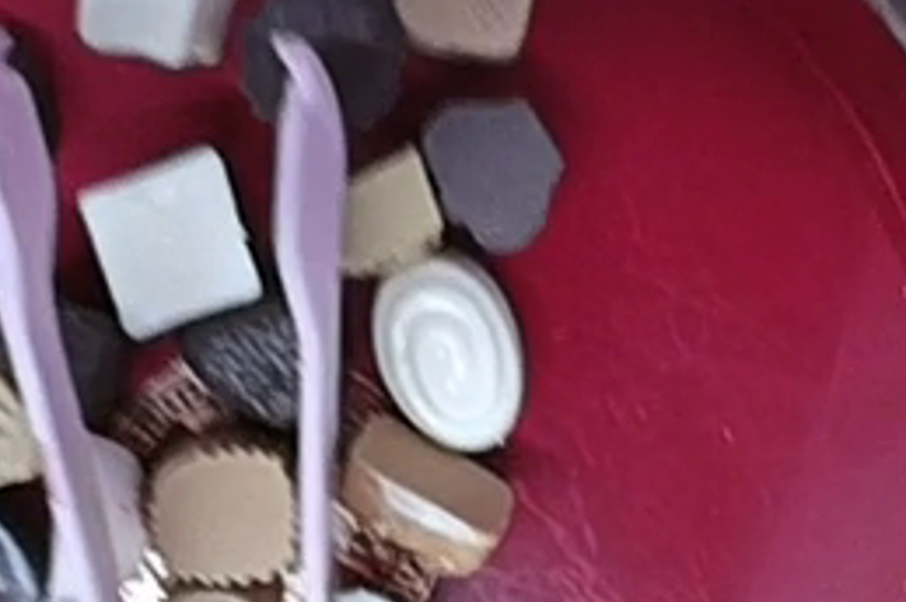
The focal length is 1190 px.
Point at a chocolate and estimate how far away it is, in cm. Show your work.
Location: (491, 152)
Opposite edges: (493, 103), (493, 250)
Size in the image = 250 − 103 = 147 px
Real size ≈ 2.6 cm
Distance from the camera = focal length × real size ÷ size in the image = 1190 × 2.6 ÷ 147 = 21.0 cm
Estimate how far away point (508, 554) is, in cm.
22.4
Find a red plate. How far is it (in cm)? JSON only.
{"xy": [778, 439], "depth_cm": 21.9}
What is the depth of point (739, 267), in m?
0.219
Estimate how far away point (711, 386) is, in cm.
22.0
